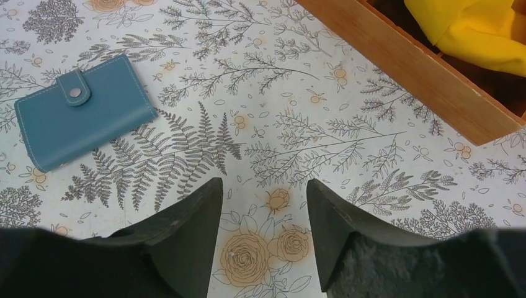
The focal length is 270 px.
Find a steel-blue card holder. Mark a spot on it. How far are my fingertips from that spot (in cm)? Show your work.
Where the fingertips would meet: pixel (264, 185), depth: about 14.9 cm
Steel-blue card holder: pixel (88, 108), depth: about 23.1 cm
Ahead = object depth - fingertip depth = 23.1 - 14.9 = 8.2 cm
Right of the fingertips: about -15.3 cm
Down from the fingertips: about -5.6 cm
Total distance = sqrt(ahead^2 + right^2 + down^2) = sqrt(8.2^2 + (-15.3)^2 + (-5.6)^2) = 18.2 cm
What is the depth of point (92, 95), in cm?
23.5
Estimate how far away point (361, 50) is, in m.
0.28
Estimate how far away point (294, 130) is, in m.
0.26
